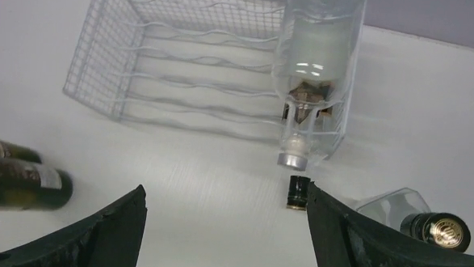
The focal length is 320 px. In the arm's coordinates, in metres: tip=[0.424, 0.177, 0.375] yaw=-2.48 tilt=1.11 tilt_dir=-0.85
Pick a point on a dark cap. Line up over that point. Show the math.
Dark cap: at (298, 186)
Where the gripper would land: (263, 218)
Gap right in the picture ≈ 0.053 m
Gap up in the picture ≈ 0.040 m
Picture right, in the arm's axes = (cos(yaw), sin(yaw)) = (cos(-2.48), sin(-2.48)) = (-0.789, -0.614)
Picture up, in the arm's axes = (-sin(yaw), cos(yaw)) = (0.614, -0.789)
Move = gap right × picture right + gap up × picture up = 0.053 × (-0.789, -0.614) + 0.040 × (0.614, -0.789) = (-0.017, -0.064) m
Target = tip + move = (0.424, 0.177) + (-0.017, -0.064) = (0.407, 0.113) m
Distance to move = √((-0.017)² + (-0.064)²) = 0.066 m
Lined up before the move (within 0.02 m)? 0.066 ≥ 0.02, so no
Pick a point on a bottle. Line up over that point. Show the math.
Bottle: at (13, 184)
Where the gripper would land: (263, 218)
Gap right in the picture ≈ -0.325 m
Gap up in the picture ≈ 0.043 m
Picture right, in the arm's axes = (cos(yaw), sin(yaw)) = (cos(-2.48), sin(-2.48)) = (-0.789, -0.614)
Picture up, in the arm's axes = (-sin(yaw), cos(yaw)) = (0.614, -0.789)
Move = gap right × picture right + gap up × picture up = -0.325 × (-0.789, -0.614) + 0.043 × (0.614, -0.789) = (0.283, 0.166) m
Target = tip + move = (0.424, 0.177) + (0.283, 0.166) = (0.707, 0.343) m
Distance to move = √(0.283² + 0.166²) = 0.328 m
Lined up before the move (within 0.02 m)? 0.328 ≥ 0.02, so no
